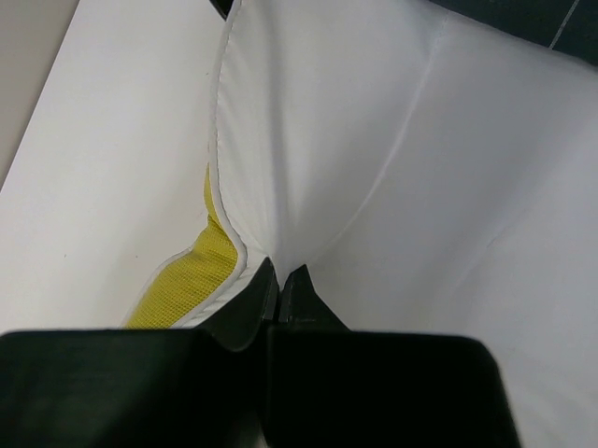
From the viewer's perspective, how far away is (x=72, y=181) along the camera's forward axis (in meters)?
0.355

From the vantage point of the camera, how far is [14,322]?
391 mm

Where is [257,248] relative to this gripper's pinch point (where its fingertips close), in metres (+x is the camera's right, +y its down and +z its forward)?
(-0.012, -0.007, 0.012)

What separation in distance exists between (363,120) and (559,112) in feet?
0.380

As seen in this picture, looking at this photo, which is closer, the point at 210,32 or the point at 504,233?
the point at 504,233

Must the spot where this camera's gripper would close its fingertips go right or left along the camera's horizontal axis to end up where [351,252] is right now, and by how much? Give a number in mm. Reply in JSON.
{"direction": "right", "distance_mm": 41}

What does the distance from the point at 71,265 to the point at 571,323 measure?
1.374ft

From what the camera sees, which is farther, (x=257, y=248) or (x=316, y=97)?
(x=316, y=97)

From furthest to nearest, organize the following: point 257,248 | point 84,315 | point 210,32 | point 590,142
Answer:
point 84,315 > point 210,32 > point 590,142 > point 257,248

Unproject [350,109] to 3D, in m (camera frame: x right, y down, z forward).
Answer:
(0.031, -0.071, 0.222)

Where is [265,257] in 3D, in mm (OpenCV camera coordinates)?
(-13, 12, 144)

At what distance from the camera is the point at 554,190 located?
22.3 centimetres

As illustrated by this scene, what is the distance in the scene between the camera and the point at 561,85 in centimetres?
21.3

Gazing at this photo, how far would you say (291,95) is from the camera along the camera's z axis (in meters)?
0.211

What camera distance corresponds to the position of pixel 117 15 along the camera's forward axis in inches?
12.83

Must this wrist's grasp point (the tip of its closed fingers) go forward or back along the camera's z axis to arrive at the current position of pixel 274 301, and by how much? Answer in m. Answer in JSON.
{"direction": "back", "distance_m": 0.050}

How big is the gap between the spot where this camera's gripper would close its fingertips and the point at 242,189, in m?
0.051

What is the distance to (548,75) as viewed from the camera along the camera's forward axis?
0.214 m

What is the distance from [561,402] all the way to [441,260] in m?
0.119

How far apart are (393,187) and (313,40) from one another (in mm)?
101

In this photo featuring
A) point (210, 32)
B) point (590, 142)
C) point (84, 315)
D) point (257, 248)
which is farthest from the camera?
point (84, 315)

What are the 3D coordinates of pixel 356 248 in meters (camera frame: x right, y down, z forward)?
(0.038, 0.014, 0.243)

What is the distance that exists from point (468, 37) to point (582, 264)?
15.4cm

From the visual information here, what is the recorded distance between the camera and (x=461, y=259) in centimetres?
23.9

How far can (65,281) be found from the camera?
36.5 cm

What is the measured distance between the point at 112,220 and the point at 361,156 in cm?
24.4
